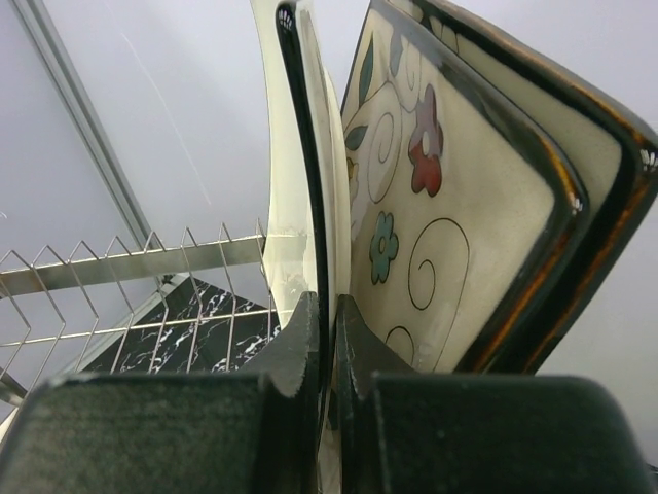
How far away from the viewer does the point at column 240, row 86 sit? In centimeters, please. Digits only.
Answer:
47.4
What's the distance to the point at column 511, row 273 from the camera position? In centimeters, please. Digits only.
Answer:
10.4
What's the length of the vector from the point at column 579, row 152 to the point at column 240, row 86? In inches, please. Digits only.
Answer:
17.8
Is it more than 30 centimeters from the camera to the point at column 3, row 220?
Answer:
yes
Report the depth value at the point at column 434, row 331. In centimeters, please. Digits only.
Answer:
14.4
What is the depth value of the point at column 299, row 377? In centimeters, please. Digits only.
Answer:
7.6
